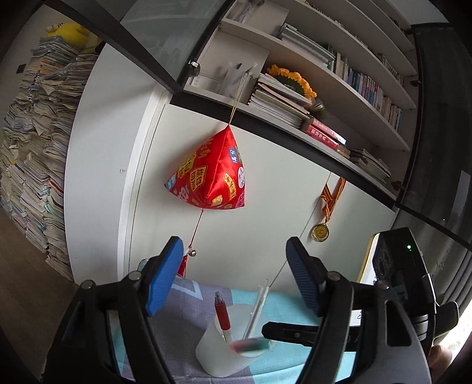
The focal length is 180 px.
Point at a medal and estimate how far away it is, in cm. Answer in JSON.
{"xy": [320, 231], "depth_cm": 55.4}
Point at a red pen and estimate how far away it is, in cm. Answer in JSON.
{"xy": [222, 313], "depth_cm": 15.3}
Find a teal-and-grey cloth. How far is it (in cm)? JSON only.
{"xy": [189, 307], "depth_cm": 24.4}
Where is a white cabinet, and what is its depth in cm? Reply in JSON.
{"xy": [280, 183], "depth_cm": 50.2}
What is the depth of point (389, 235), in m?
0.12
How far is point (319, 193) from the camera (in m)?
0.53
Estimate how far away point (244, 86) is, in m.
0.47
